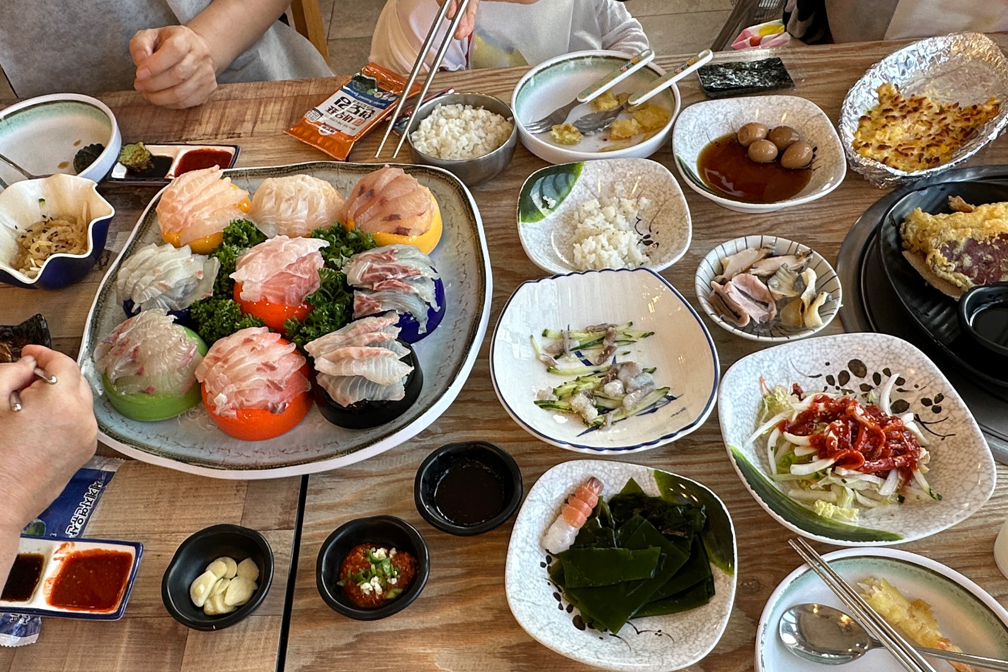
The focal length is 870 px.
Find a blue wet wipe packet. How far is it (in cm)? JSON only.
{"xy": [63, 527], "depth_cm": 62.2}
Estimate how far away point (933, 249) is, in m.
0.67
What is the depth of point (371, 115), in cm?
84.7
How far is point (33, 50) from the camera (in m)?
0.94
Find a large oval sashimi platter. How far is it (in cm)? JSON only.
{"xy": [314, 429], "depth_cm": 65.1}
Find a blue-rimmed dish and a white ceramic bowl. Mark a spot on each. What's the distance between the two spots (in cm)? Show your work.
Blue-rimmed dish: at (656, 352), depth ~ 66.5 cm
White ceramic bowl: at (908, 396), depth ~ 61.8 cm
Difference across the image ~ 17.1 cm
Depth difference = 66.5 - 61.8 = 4.7 cm
Total distance = sqrt(difference across the image**2 + depth difference**2) = sqrt(17.1**2 + 4.7**2) = 17.7 cm
